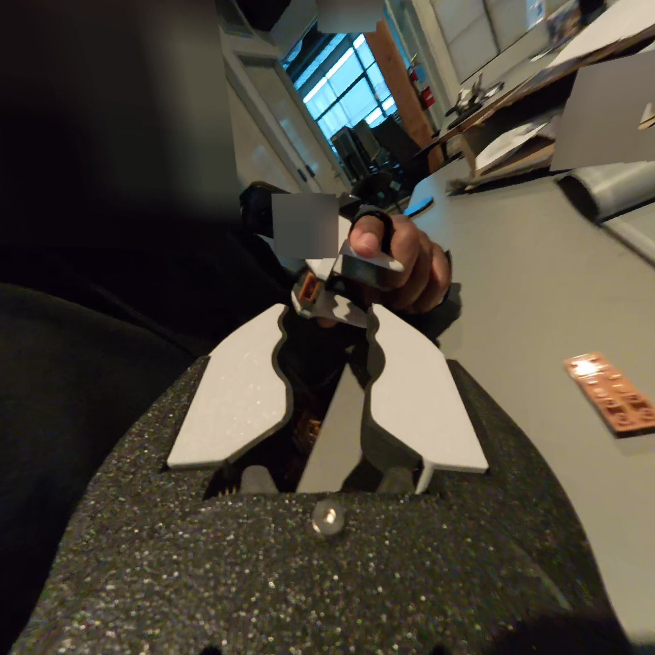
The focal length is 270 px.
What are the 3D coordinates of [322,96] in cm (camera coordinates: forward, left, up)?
(455.7, 7.6, 382.7)

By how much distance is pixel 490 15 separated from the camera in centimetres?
471.0

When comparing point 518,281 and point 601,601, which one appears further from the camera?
point 518,281

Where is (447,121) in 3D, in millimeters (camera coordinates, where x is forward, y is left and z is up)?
(1980, -866, 1481)

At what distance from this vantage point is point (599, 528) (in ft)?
0.34

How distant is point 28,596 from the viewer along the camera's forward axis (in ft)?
0.48

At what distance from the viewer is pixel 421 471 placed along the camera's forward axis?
0.06 m

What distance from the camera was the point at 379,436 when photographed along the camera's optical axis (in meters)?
0.07

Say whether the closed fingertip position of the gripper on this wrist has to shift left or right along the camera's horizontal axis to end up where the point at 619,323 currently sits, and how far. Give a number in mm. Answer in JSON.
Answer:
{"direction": "right", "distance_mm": 167}

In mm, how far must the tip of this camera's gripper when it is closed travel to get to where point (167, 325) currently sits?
204

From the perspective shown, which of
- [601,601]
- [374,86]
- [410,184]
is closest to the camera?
[601,601]

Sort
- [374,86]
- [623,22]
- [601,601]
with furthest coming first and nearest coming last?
1. [374,86]
2. [623,22]
3. [601,601]

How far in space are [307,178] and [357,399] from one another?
3426 millimetres

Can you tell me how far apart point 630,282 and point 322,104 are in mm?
5793

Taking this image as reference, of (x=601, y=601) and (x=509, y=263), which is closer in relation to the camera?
(x=601, y=601)

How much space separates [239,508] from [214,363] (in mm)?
49

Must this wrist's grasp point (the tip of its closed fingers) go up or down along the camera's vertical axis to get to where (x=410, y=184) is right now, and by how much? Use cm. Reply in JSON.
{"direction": "up", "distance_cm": 105.8}

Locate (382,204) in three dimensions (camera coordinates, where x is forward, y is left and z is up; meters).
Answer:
(3.106, -0.619, 1.386)

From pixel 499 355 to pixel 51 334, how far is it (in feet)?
1.06

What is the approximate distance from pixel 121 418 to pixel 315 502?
253mm

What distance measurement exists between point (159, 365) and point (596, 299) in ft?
1.14

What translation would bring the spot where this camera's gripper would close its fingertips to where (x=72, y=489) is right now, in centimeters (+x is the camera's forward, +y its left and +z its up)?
(3.0, 16.1, -11.2)

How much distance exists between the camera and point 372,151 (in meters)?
2.52

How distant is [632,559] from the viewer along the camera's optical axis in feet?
0.31

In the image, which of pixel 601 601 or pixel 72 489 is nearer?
pixel 601 601

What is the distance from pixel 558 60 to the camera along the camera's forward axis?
0.37m

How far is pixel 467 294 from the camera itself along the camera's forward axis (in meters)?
0.26
